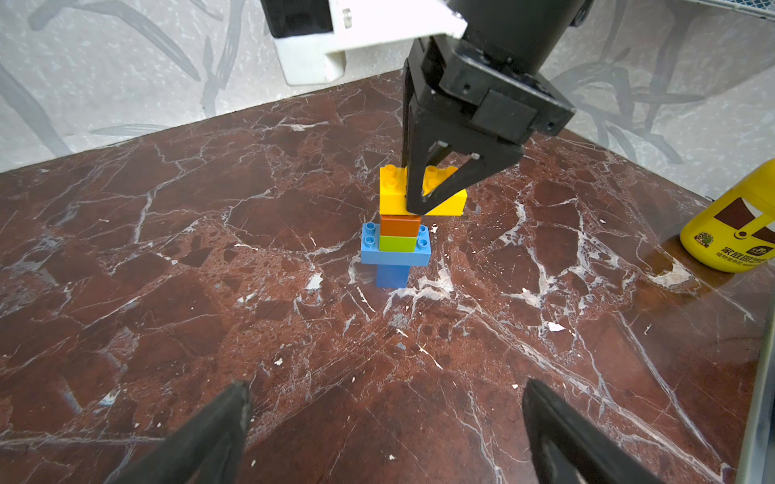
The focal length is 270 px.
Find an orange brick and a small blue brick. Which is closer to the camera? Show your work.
Orange brick: at (400, 225), depth ~ 21.9 cm
Small blue brick: at (392, 277), depth ~ 27.6 cm
Compare the depths: 21.9 < 27.6
Closer: orange brick
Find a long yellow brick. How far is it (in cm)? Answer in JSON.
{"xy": [392, 194], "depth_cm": 20.0}
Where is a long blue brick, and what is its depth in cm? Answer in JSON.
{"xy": [369, 256], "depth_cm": 24.7}
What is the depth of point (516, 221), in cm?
36.4
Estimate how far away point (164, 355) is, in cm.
22.8
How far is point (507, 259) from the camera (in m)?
0.322
